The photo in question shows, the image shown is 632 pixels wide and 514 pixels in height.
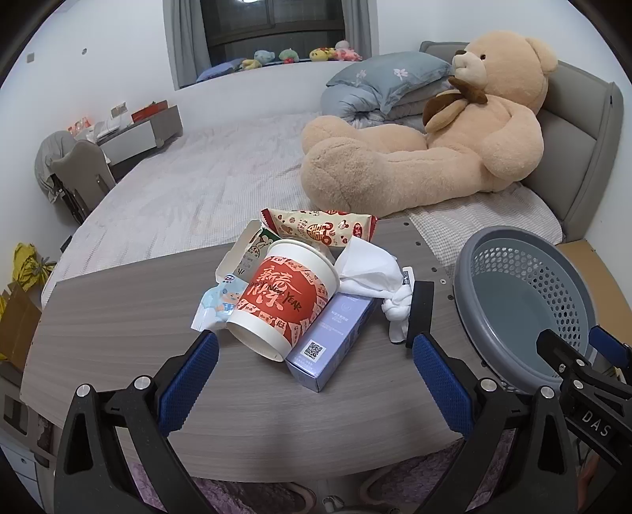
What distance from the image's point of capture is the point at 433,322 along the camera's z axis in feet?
0.774

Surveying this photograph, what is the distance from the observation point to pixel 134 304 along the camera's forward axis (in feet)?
0.905

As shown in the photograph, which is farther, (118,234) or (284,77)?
(284,77)

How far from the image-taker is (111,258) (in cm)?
50.5

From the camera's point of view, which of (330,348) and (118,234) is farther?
(118,234)

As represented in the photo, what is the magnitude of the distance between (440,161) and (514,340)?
17.84 inches

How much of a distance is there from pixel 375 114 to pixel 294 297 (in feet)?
3.652

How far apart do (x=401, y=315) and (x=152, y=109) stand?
179.9 cm

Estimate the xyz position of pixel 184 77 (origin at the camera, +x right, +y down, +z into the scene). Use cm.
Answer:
(-97.4, -138.1, 118.5)

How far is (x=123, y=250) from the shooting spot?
0.524m

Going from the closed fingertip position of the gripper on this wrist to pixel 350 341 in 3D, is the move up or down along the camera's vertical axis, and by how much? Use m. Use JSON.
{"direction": "down", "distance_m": 0.035}

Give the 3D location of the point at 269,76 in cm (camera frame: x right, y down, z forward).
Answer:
(-32.2, -127.9, 126.4)

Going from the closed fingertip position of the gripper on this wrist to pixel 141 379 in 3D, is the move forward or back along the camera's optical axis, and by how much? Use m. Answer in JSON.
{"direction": "back", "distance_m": 0.067}

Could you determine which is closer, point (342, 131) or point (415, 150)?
point (342, 131)

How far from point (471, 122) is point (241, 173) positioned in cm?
78.8

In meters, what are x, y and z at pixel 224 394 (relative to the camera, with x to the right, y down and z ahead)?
(-0.088, 0.123, 0.196)

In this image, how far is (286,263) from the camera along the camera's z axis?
7.23 inches

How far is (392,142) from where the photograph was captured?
2.228 ft

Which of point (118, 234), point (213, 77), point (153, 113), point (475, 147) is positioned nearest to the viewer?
point (475, 147)

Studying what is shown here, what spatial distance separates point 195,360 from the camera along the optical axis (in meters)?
0.085

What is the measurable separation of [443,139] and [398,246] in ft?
1.880

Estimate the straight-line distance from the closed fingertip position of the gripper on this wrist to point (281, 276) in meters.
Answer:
0.059

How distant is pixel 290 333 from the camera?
0.546 feet

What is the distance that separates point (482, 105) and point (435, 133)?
0.687 feet

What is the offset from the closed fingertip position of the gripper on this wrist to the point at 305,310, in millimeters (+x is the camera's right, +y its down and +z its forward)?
(-8, -2, 45)

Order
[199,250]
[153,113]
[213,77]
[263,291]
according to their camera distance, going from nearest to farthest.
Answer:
[263,291], [199,250], [153,113], [213,77]

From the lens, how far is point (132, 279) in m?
0.311
